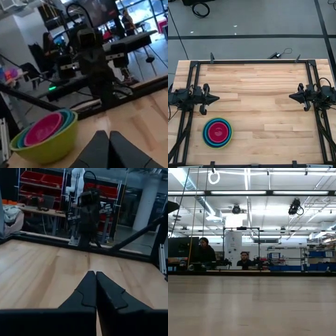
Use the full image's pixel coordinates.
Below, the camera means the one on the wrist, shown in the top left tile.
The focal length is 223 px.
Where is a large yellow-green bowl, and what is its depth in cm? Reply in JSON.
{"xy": [48, 147], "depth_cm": 50.0}
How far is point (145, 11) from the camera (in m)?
4.643
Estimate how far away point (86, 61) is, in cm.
55.9
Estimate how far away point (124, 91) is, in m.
0.775
